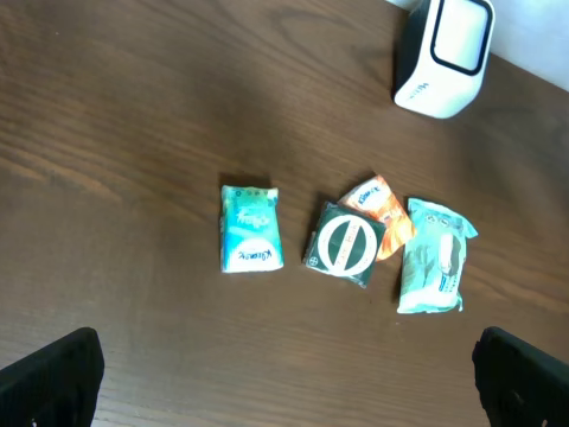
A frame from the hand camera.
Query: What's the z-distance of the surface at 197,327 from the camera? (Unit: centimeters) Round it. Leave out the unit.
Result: 33
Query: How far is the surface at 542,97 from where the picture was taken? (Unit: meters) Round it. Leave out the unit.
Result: 0.57
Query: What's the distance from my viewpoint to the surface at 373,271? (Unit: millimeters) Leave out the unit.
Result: 404
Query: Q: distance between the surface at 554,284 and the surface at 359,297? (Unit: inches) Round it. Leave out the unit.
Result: 11
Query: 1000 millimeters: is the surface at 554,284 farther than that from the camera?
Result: No
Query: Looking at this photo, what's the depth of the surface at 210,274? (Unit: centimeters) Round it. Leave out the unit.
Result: 35
